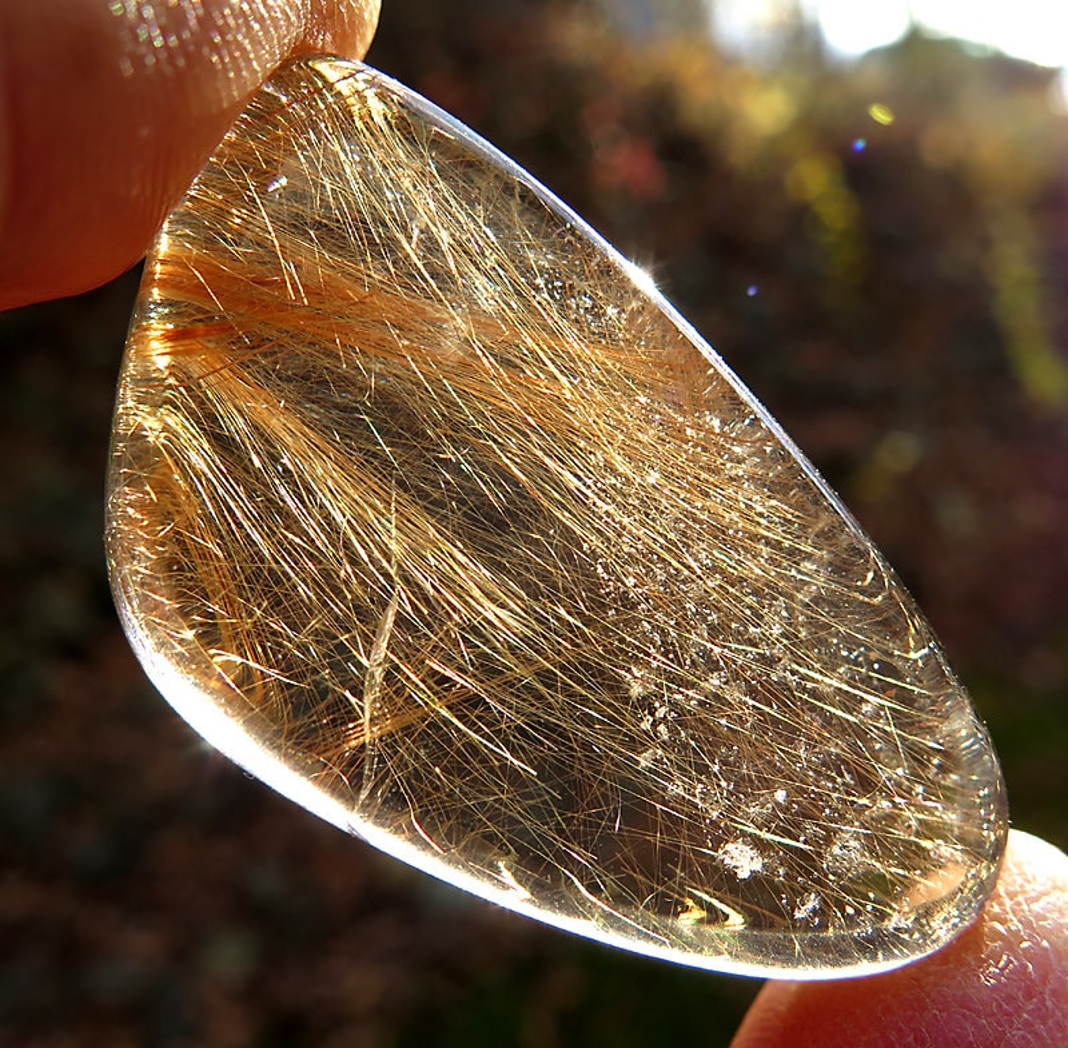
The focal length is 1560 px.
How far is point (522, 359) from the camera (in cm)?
6.0
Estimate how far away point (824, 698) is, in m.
0.061
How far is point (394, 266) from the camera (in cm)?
6.0
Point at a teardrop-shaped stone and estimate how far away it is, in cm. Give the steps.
Position in the image: (522, 560)
Endpoints: (168, 219), (936, 947)
Apparent size = sqrt((936 - 168)**2 + (947 - 219)**2) = 1058 px
Physical size ~ 4.1 cm
Depth = focal length * physical size / apparent size = 1560 * 4.1 / 1058 = 6.0 cm
